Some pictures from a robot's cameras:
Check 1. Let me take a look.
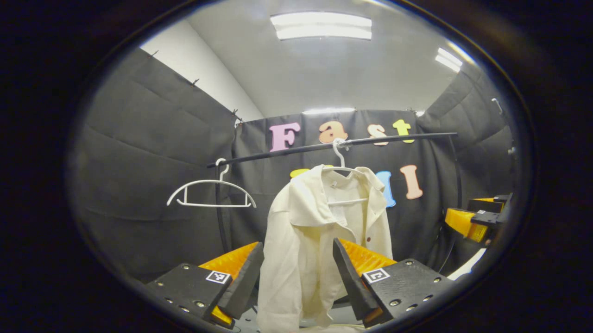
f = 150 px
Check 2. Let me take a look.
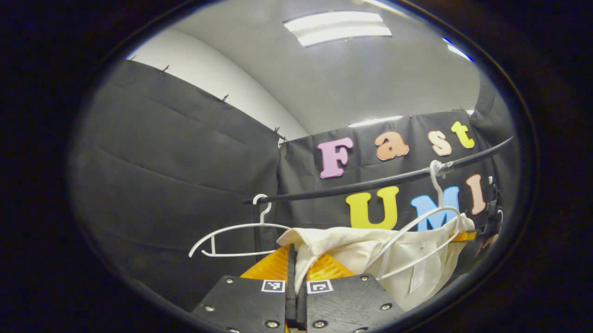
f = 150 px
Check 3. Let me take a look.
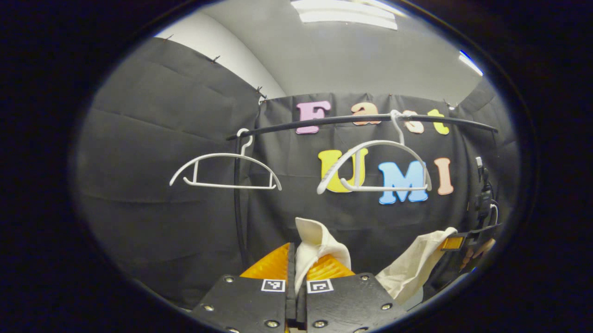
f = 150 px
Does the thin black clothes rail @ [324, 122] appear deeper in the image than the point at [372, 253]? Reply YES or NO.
NO.
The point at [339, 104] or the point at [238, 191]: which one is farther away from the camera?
The point at [339, 104].
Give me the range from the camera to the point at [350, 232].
0.739 m.
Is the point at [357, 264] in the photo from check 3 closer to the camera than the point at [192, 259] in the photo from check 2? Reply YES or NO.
NO.
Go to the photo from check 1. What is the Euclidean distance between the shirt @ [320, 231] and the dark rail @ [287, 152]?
0.289 m.
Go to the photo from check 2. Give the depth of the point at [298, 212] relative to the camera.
0.935 m.
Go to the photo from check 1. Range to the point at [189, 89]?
0.840 m.
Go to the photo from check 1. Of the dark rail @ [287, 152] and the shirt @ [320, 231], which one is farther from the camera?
The dark rail.
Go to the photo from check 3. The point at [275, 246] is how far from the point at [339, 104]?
1.285 m.
